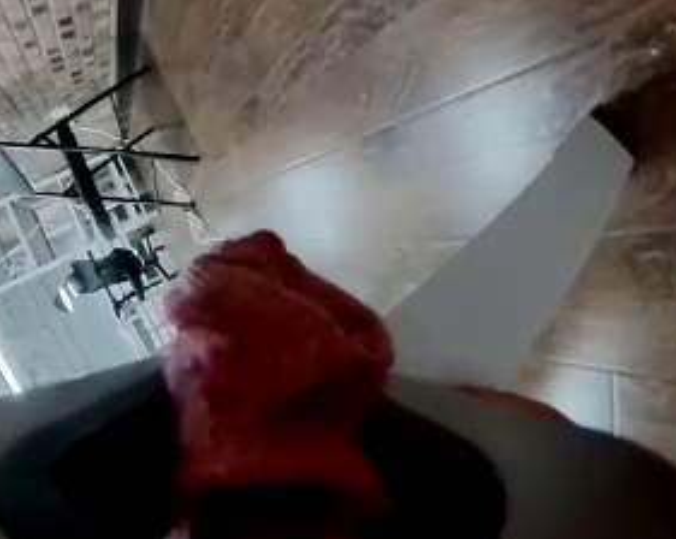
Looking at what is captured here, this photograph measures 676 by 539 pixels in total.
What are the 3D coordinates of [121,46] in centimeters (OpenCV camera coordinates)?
(-78.4, -80.5, 100.6)

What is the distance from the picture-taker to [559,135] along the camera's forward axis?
30.6cm

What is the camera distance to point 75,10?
2.215 ft

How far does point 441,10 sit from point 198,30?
0.616 meters

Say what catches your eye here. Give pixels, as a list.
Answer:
- pale leg (513, 261)
- cloth (270, 383)

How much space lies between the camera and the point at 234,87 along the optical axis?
678mm

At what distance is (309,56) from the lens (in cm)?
47.0

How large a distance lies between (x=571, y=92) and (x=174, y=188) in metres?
1.680

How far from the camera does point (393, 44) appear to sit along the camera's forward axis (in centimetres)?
36.6

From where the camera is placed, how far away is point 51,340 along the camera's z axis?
4.058 meters

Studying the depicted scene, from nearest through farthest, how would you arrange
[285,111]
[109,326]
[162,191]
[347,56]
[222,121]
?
[347,56] → [285,111] → [222,121] → [162,191] → [109,326]

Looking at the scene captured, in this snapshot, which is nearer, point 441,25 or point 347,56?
point 441,25

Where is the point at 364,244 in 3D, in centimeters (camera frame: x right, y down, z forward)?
(4.6, -4.3, 63.8)

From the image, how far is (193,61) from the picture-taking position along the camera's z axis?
757 millimetres

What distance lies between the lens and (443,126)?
0.391 m

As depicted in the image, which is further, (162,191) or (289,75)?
(162,191)

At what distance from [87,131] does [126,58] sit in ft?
2.792

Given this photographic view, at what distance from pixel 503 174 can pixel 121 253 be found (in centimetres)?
402.1
